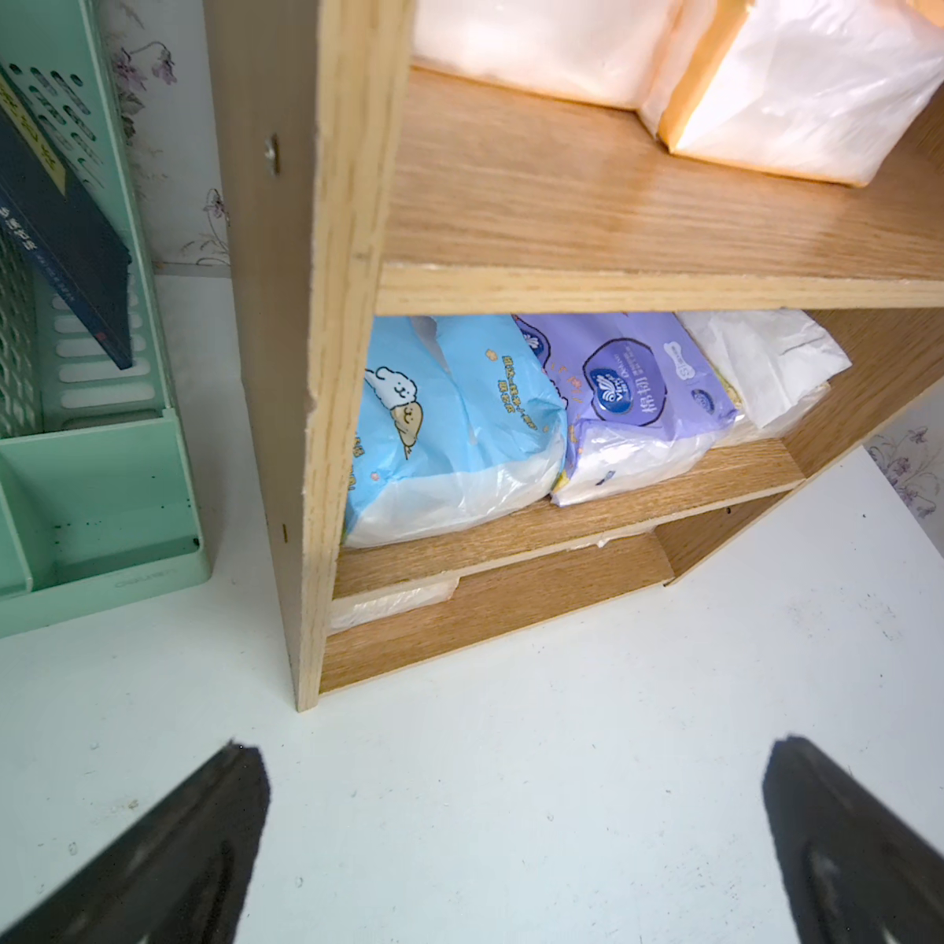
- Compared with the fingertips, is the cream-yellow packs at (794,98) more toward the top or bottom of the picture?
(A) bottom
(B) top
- (B) top
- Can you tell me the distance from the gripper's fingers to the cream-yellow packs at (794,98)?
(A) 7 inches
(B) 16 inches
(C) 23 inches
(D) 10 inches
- (A) 7 inches
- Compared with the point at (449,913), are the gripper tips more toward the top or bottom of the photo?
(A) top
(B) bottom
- (A) top
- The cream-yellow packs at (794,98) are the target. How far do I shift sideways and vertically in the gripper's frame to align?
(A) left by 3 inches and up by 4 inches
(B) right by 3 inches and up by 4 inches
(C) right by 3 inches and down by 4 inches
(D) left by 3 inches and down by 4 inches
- (B) right by 3 inches and up by 4 inches
